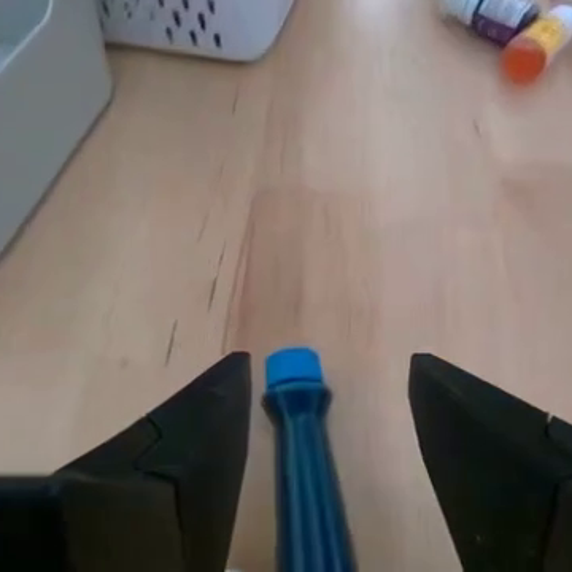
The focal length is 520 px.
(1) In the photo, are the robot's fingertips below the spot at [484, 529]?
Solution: No.
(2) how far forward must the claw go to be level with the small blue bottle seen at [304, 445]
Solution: 11 millimeters.
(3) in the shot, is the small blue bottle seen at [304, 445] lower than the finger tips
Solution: Yes.
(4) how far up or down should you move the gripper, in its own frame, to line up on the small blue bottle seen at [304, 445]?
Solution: Down: 25 millimeters.
